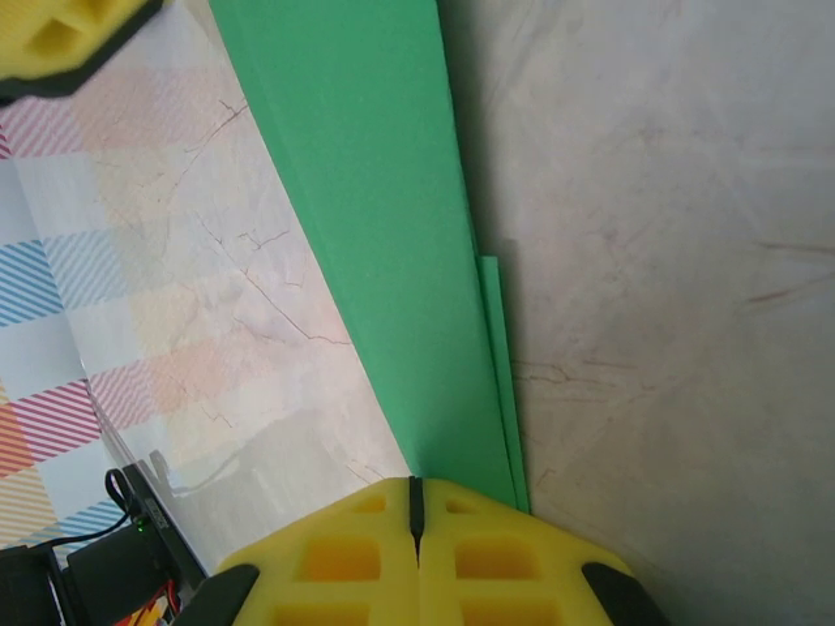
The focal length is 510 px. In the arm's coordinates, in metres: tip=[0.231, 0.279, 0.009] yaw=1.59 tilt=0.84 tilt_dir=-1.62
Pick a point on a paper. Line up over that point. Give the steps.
Paper: at (365, 196)
Spot straight below the gripper: (434, 498)
Error right in the image ≈ -0.009 m
Error up in the image ≈ 0.054 m
Image right, in the arm's axes = (cos(yaw), sin(yaw)) = (cos(1.59), sin(1.59)) = (-0.019, 1.000)
Image up, in the arm's axes = (-sin(yaw), cos(yaw)) = (-1.000, -0.019)
Move = error right × image right + error up × image up = -0.009 × (-0.019, 1.000) + 0.054 × (-1.000, -0.019) = (-0.054, -0.010) m
Target = tip + move = (0.231, 0.279) + (-0.054, -0.010) = (0.177, 0.269) m
Length of the move = √((-0.054)² + (-0.010)²) = 0.055 m
Already lined up (within 0.02 m)? 0.055 ≥ 0.02, so no
